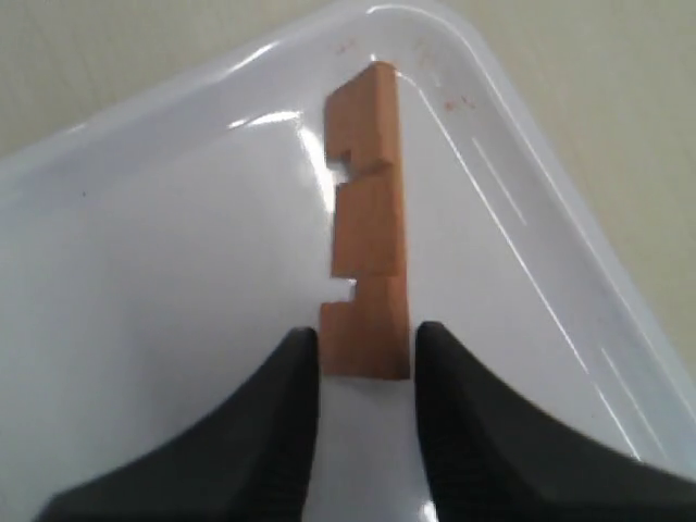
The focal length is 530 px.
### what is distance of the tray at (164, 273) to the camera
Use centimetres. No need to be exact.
14 cm

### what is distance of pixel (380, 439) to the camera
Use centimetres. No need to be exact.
14 cm

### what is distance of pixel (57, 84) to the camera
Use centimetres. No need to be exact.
15 cm

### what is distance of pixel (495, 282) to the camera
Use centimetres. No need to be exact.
15 cm

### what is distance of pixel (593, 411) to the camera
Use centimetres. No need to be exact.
14 cm

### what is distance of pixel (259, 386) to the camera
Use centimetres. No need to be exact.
9 cm

